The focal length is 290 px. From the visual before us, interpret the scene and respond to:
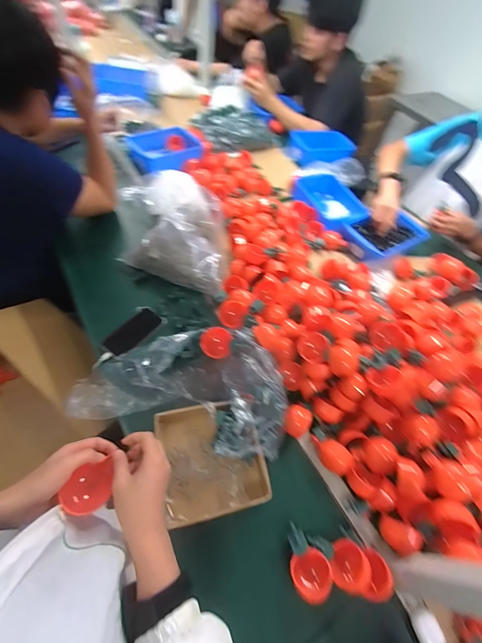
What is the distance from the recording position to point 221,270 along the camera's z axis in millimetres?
921

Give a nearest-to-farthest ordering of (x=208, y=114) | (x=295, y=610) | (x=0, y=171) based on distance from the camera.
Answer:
(x=295, y=610), (x=0, y=171), (x=208, y=114)

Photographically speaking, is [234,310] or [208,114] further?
[208,114]

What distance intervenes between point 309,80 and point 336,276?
124.9cm

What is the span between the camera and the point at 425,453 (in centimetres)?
56.3

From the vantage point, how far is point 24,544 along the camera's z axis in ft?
0.872

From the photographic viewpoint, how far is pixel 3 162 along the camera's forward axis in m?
0.758

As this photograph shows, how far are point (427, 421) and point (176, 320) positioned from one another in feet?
1.941

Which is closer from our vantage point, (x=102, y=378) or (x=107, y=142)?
(x=102, y=378)

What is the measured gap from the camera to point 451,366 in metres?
0.550

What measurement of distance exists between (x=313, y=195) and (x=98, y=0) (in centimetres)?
196.4

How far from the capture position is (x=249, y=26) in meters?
1.528

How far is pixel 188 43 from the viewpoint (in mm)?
1911

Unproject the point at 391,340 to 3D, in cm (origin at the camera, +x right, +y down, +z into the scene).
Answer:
(33.3, 4.3, 64.1)

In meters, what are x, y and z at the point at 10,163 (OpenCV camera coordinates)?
(-0.603, -0.414, 0.759)

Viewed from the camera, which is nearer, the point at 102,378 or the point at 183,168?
the point at 102,378

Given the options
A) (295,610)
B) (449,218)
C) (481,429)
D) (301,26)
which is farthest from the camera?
(301,26)

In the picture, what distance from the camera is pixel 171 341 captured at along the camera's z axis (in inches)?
25.88

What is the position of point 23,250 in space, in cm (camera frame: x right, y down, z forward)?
(-78.6, -25.5, 104.9)

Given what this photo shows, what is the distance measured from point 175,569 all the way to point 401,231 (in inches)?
43.73

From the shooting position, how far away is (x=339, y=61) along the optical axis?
123.7cm

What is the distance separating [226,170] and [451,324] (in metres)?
0.884

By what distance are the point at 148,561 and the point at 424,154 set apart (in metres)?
1.335
